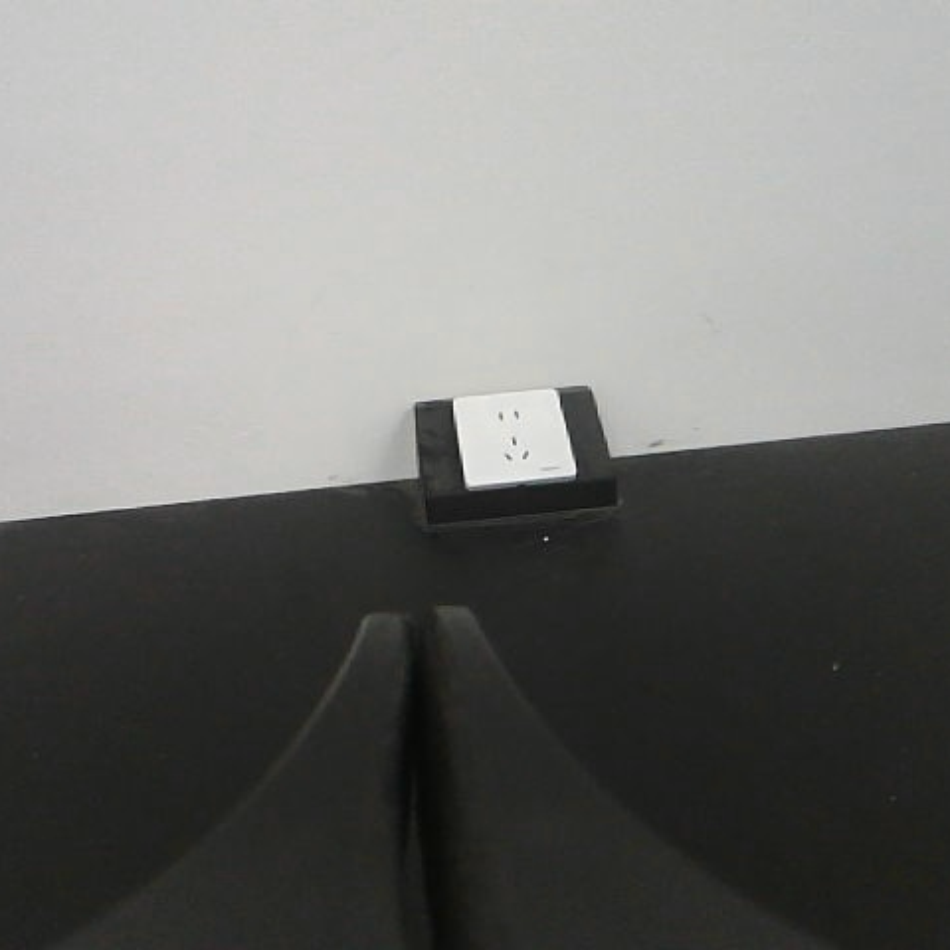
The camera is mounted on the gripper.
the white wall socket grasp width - 85 mm
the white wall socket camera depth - 757 mm
